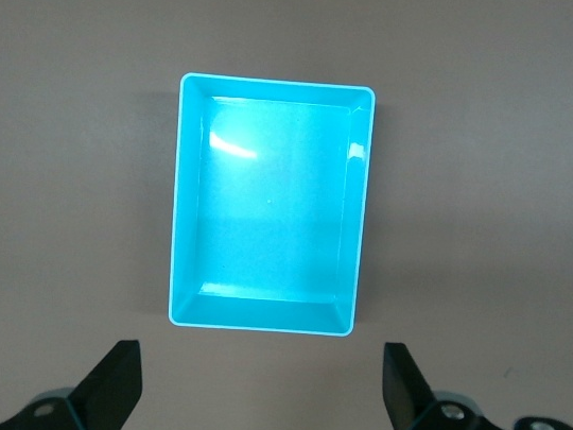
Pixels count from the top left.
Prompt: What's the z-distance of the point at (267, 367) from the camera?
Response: 650mm

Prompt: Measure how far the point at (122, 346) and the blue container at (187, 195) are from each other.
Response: 428mm

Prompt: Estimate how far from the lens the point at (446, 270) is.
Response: 640mm

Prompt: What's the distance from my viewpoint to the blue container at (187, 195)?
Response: 563mm

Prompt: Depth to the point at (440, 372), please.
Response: 659mm

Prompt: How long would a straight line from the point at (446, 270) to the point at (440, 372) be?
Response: 167mm

